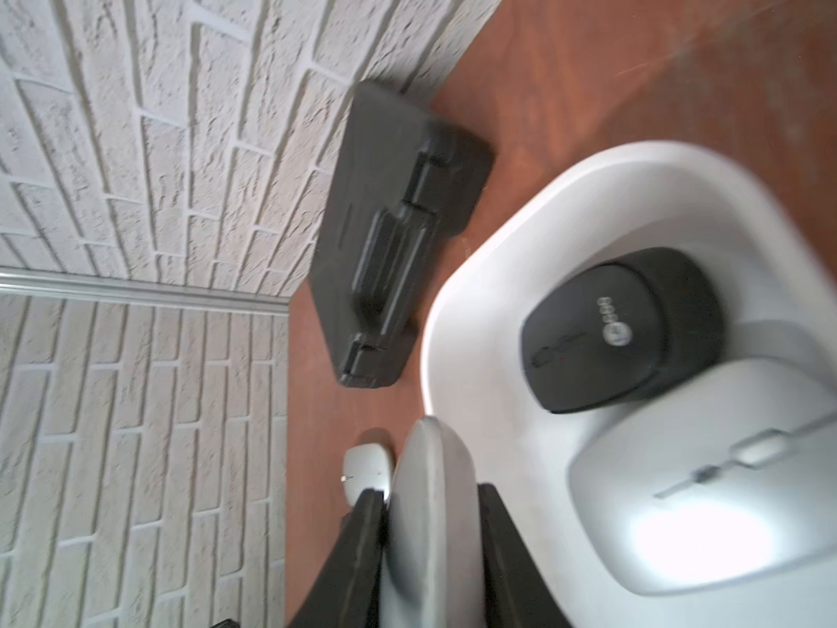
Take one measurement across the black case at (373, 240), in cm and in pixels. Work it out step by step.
Actual size ≈ 22.8 cm
Endpoints: (327, 346), (430, 113)
Size in pixels = √((430 − 327)² + (346 − 113)²) = 255 px
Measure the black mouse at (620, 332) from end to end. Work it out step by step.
Actual size ≈ 9.2 cm
Endpoints: (523, 369), (716, 296)
Size in pixels = √((716 − 523)² + (369 − 296)²) = 206 px
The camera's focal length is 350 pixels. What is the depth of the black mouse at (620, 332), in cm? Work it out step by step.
Distance from the camera = focal length × actual size ÷ size in pixels = 350 × 9.2 ÷ 206 = 15.6 cm
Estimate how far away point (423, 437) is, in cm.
7.9
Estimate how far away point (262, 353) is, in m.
0.830
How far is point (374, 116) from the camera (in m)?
0.314
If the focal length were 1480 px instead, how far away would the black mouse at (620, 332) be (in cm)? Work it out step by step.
Distance from the camera = focal length × actual size ÷ size in pixels = 1480 × 9.2 ÷ 206 = 66.1 cm
